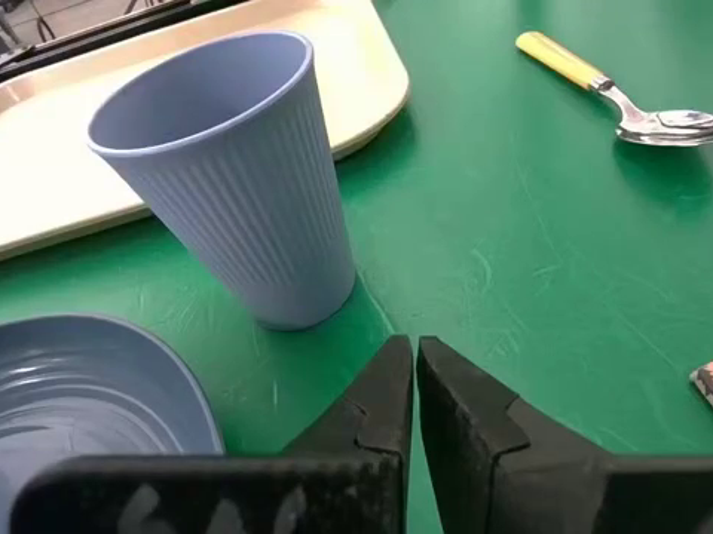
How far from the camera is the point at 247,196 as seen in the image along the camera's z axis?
0.159 metres

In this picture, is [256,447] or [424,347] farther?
[256,447]

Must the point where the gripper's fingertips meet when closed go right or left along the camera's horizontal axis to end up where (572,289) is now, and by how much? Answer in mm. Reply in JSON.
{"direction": "right", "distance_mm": 74}

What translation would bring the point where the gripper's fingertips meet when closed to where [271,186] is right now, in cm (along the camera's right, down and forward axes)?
(-4.1, -4.7, 5.1)

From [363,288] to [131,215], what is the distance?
178mm

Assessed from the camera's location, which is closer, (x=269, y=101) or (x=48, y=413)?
(x=269, y=101)

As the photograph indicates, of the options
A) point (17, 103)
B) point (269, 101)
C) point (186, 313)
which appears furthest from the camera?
point (17, 103)

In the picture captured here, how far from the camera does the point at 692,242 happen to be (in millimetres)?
191

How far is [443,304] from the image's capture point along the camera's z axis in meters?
0.204

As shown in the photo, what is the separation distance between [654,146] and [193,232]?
0.736 ft

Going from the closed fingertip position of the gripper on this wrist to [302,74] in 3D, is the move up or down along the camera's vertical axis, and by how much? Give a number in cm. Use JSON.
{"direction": "up", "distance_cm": 8.0}

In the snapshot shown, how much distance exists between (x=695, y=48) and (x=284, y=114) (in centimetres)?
28.8

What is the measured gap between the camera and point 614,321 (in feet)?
0.581

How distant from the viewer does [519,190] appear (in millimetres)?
237

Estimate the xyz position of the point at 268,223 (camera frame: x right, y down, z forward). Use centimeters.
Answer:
(-3.1, -1.5, 17.1)

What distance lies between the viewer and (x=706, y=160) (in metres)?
0.223

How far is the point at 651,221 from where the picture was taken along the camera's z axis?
20.3cm

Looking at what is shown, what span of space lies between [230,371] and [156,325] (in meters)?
0.060

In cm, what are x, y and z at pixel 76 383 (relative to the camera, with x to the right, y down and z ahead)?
(-12.5, 5.2, 21.7)

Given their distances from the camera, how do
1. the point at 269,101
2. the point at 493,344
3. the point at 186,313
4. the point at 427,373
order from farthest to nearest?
the point at 186,313 > the point at 493,344 > the point at 269,101 > the point at 427,373

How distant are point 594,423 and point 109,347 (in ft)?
0.625

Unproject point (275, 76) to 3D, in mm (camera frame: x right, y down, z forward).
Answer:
(-32, -75, 190)

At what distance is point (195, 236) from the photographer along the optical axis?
0.175 m

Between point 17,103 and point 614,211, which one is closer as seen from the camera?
point 614,211

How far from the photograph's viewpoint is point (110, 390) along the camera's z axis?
0.210 metres

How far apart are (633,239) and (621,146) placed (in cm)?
7.1

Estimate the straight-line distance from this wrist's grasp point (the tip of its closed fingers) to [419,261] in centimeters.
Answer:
12.1
